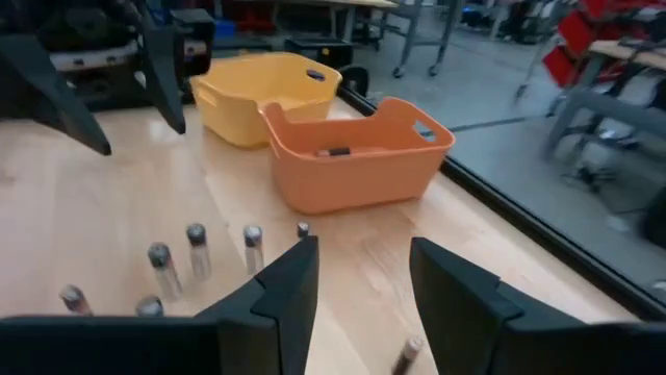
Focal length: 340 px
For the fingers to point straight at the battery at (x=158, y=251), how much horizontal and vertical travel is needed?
13.5 cm to the left, 6.9 cm down
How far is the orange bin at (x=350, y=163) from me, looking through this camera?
32.3 cm
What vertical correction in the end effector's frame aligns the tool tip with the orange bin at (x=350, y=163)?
3.4 cm down
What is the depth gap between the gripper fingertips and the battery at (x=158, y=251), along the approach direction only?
11.1 cm
